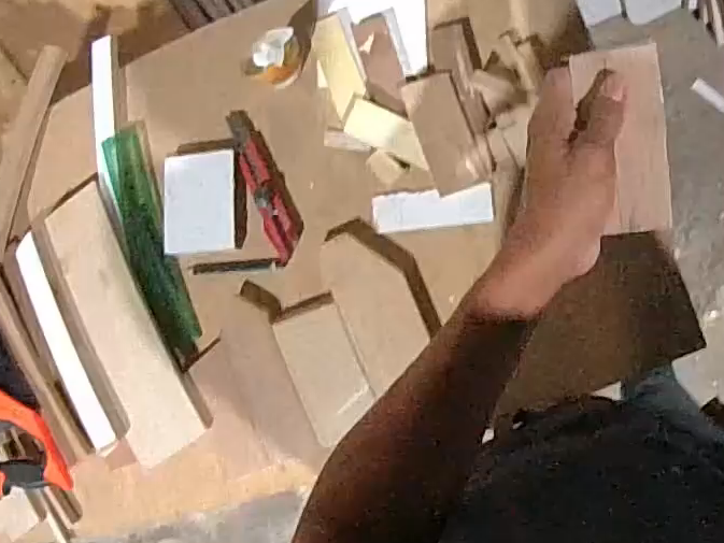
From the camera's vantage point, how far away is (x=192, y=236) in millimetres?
724

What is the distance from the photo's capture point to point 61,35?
1.271 meters

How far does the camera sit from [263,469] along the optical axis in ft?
2.276

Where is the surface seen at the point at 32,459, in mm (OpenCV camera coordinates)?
(-437, 239, 748)

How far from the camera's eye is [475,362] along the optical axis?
1.286 feet

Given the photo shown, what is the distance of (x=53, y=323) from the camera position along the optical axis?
0.733 metres

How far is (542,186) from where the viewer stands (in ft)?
1.247

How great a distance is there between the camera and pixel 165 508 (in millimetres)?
727

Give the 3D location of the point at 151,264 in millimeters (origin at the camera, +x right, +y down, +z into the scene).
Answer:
(-247, -3, 741)

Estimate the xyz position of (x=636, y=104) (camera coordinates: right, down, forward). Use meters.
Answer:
(0.170, -0.105, 0.380)

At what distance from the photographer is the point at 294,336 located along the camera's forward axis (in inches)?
27.40

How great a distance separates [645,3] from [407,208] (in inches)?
39.91

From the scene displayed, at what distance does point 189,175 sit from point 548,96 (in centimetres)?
45.7

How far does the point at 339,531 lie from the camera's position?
38.9 cm
